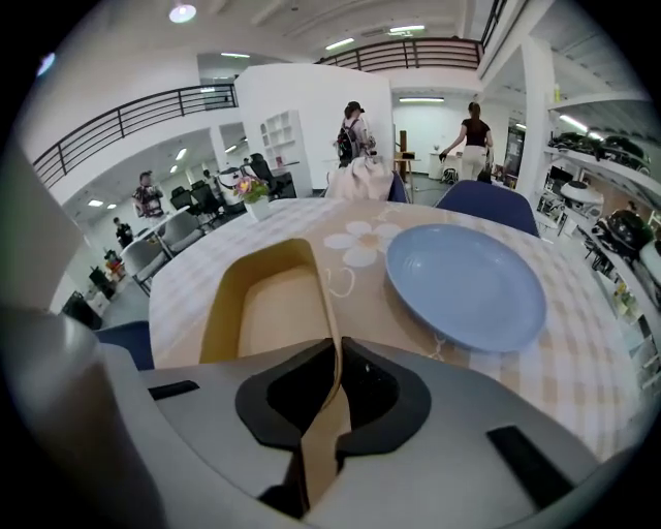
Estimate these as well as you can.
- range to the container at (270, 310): 18.0 centimetres.
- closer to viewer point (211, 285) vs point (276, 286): Point (276, 286).
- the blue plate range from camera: 17.6 centimetres.
